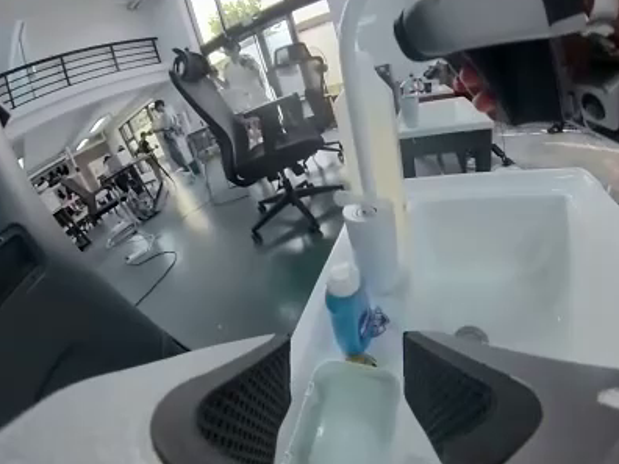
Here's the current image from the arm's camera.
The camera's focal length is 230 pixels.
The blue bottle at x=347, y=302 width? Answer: 3.4 cm.
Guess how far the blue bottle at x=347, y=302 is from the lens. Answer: 18.2 cm.
